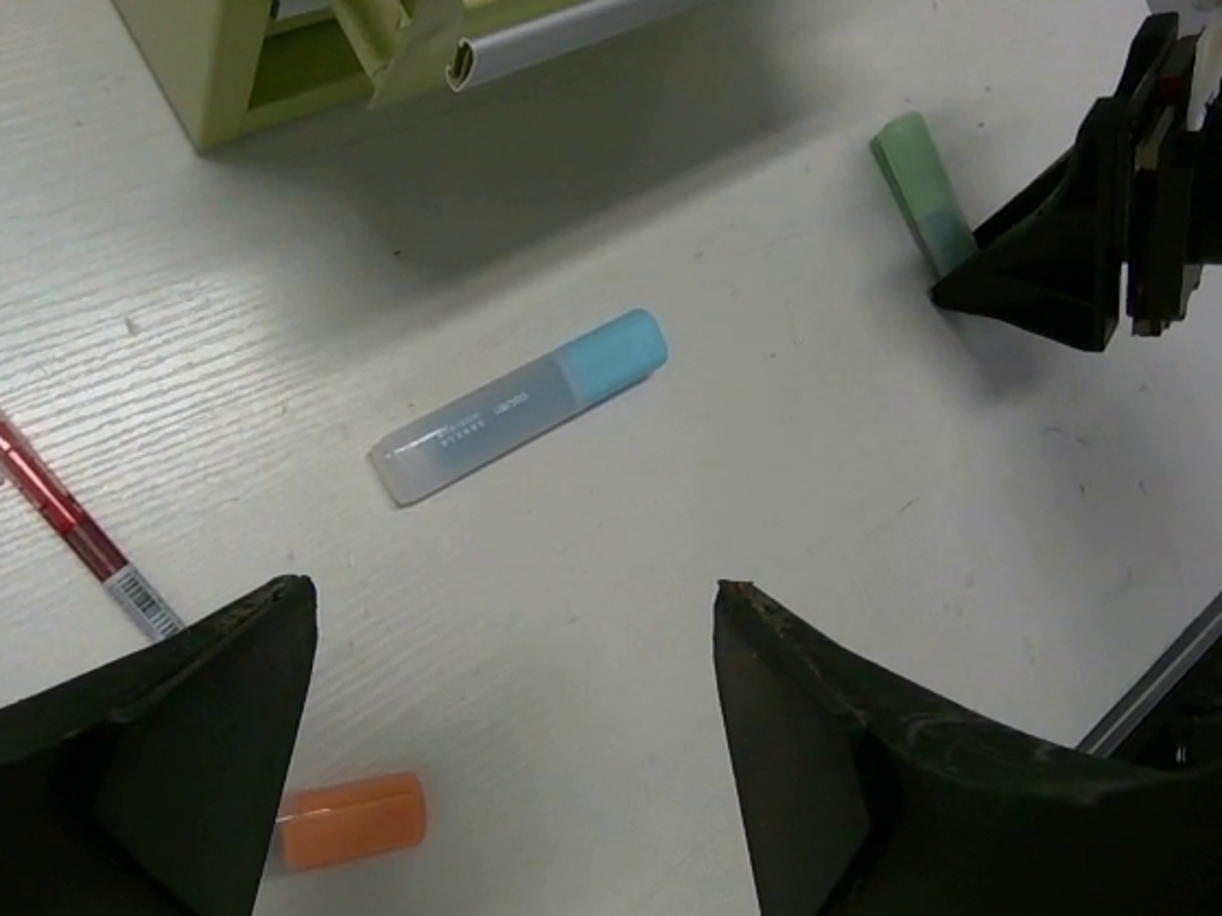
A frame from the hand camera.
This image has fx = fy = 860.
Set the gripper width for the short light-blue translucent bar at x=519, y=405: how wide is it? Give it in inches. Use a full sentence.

The real-world width of the short light-blue translucent bar at x=519, y=405 is close to 0.9 in.

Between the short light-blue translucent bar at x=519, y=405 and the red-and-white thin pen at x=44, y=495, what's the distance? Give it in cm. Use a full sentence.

A straight line from the short light-blue translucent bar at x=519, y=405 to the red-and-white thin pen at x=44, y=495 would be 14.8 cm long.

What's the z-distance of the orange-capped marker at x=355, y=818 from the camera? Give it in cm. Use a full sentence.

Relative to the camera, the orange-capped marker at x=355, y=818 sits at a depth of 26.3 cm.

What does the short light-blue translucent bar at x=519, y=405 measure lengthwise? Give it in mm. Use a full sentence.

The object referred to as the short light-blue translucent bar at x=519, y=405 is roughly 117 mm long.

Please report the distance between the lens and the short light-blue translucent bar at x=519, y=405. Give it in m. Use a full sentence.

The short light-blue translucent bar at x=519, y=405 is at a depth of 0.297 m.

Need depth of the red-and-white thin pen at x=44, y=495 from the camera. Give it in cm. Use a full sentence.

The red-and-white thin pen at x=44, y=495 has a depth from the camera of 24.2 cm.

